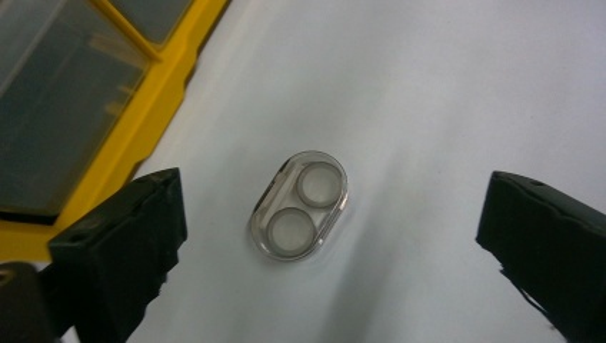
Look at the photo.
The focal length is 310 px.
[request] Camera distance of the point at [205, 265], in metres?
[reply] 0.185
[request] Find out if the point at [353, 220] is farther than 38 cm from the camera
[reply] no
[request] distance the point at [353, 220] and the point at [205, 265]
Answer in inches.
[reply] 3.6
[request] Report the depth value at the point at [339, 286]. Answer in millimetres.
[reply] 171
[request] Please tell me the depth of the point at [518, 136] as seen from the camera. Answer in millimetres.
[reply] 178
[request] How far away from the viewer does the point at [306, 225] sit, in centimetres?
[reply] 16.7
